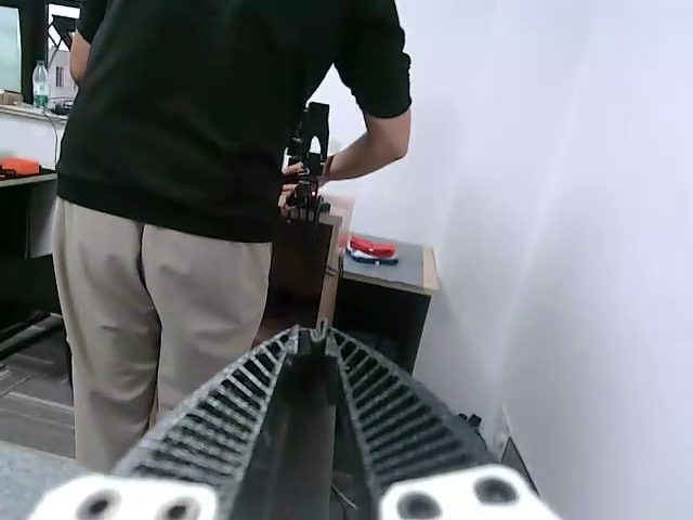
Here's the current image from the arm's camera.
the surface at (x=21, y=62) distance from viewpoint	2007 mm.
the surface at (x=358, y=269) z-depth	1284 mm.
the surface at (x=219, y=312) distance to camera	700 mm.
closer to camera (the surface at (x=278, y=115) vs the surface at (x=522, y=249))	The surface at (x=278, y=115).
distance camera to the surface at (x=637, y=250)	831 mm.
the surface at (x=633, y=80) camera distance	902 mm.
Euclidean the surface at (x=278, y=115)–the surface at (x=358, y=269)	677 mm.
